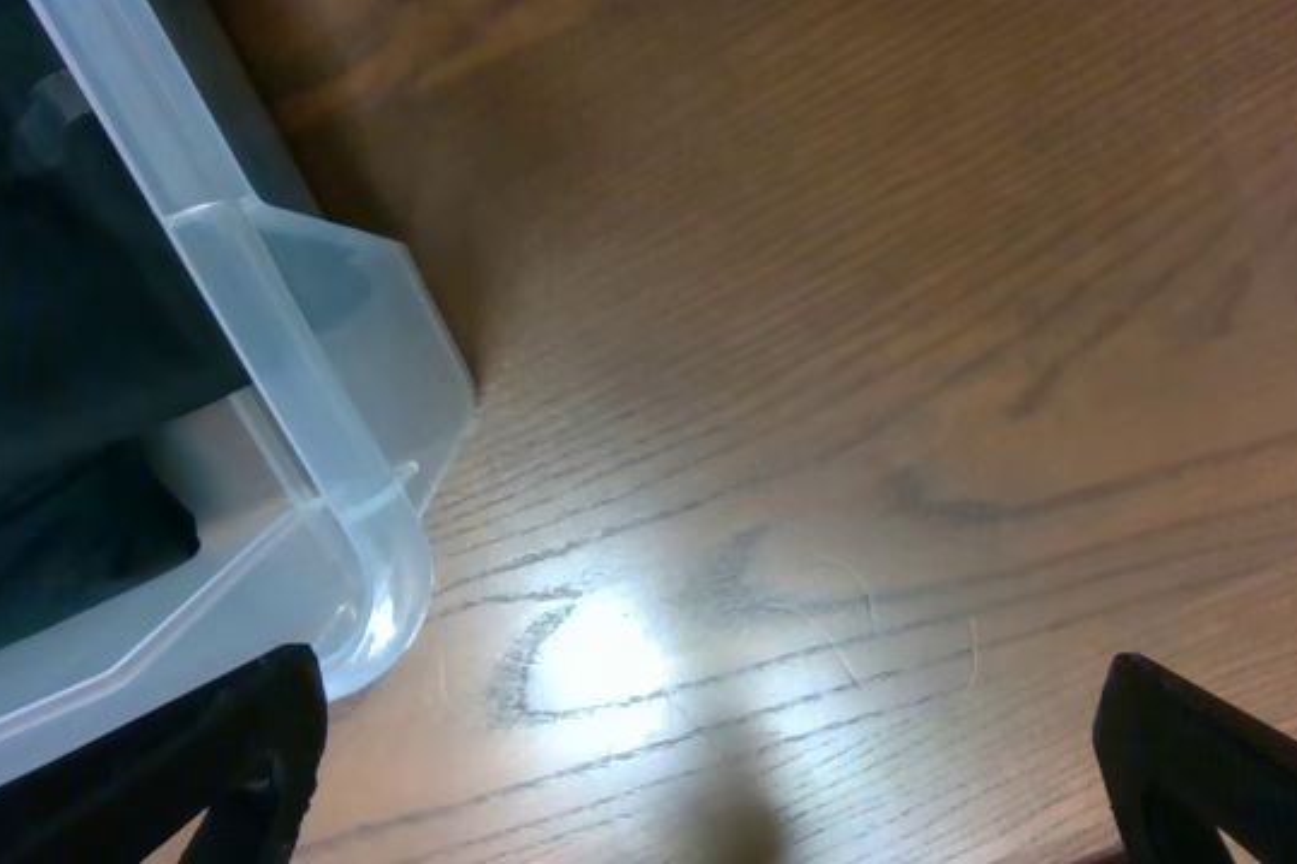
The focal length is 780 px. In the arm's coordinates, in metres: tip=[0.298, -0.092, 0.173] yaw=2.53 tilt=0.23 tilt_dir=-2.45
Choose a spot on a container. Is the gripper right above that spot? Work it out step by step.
Container: pixel (249, 465)
Going straight down, the gripper lands at: (680, 419)
Error right in the image ≈ -0.151 m
Error up in the image ≈ -0.015 m
Image right, in the arm's axes = (cos(yaw), sin(yaw)) = (cos(2.53), sin(2.53)) = (-0.819, 0.574)
Image up, in the arm's axes = (-sin(yaw), cos(yaw)) = (-0.574, -0.819)
Move = error right * image right + error up * image up = -0.151 * (-0.819, 0.574) + (-0.015) * (-0.574, -0.819) = (0.132, -0.074) m
Goal = tip + move = (0.298, -0.092) + (0.132, -0.074) = (0.430, -0.166) m
Length of the move = sqrt(0.132^2 + (-0.074)^2) = 0.151 m
Lined up (within 0.02 m)? 0.151 >= 0.02, so no
